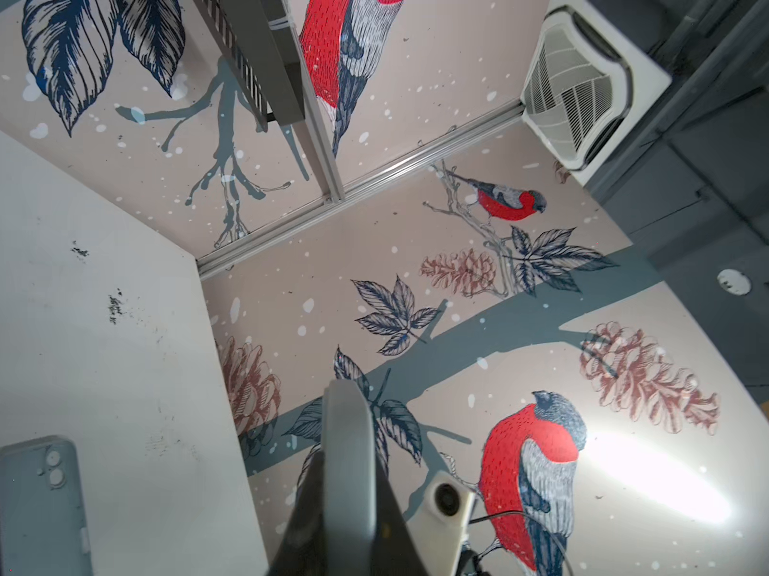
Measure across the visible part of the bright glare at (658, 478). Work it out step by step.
Actual size: about 7.8 cm
Opposite edges: (649, 496), (670, 457)
Size in the image = sqrt((670 - 649)^2 + (496 - 457)^2) = 44 px
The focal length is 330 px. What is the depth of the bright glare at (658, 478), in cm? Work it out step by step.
Depth = focal length * actual size / size in the image = 330 * 7.8 / 44 = 58.5 cm
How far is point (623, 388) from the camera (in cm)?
62.4
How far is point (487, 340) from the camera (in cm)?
69.9
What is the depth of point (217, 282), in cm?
89.6
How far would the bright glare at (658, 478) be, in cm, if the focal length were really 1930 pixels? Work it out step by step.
Depth = focal length * actual size / size in the image = 1930 * 7.8 / 44 = 342.1 cm
